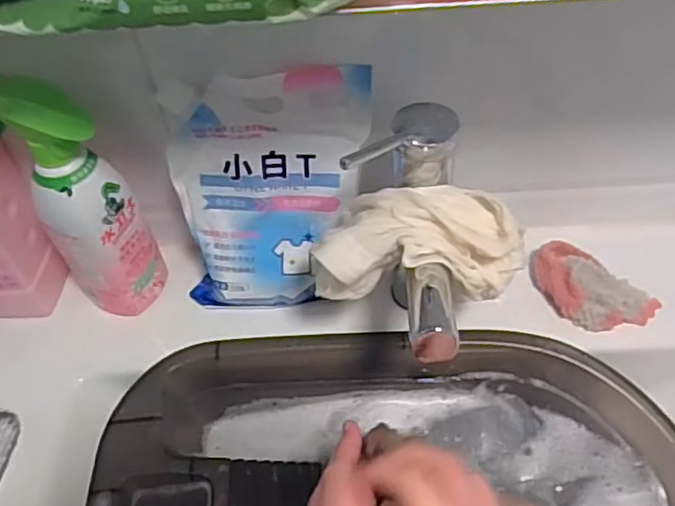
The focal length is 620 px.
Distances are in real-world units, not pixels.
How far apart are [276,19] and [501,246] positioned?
0.693ft

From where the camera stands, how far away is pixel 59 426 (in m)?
0.527

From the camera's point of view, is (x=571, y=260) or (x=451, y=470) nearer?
(x=451, y=470)

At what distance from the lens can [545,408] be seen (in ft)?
1.848

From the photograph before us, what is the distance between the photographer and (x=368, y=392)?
572 millimetres

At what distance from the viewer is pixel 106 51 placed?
47.3 cm

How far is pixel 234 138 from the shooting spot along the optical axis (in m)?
0.501

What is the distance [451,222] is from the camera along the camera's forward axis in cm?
41.9

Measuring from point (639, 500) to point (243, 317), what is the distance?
1.200 ft

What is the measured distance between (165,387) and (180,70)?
256mm

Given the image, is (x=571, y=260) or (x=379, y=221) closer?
(x=379, y=221)

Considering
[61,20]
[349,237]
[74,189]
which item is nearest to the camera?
[61,20]

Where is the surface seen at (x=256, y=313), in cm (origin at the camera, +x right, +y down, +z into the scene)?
(-7.4, 5.5, 56.9)

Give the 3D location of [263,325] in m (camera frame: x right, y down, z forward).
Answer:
(-0.067, 0.066, 0.566)

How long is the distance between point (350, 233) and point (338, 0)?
164 millimetres

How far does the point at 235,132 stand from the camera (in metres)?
0.499

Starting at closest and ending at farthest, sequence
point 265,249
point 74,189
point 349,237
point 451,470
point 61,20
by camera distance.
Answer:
point 61,20
point 451,470
point 349,237
point 74,189
point 265,249

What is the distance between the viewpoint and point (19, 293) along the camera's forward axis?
0.564 meters

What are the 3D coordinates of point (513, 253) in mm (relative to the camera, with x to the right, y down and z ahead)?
(123, 0, 433)

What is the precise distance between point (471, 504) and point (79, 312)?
414 mm

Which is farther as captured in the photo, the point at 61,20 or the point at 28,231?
the point at 28,231

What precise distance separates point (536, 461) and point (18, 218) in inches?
19.31

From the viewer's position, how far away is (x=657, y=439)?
1.642 ft
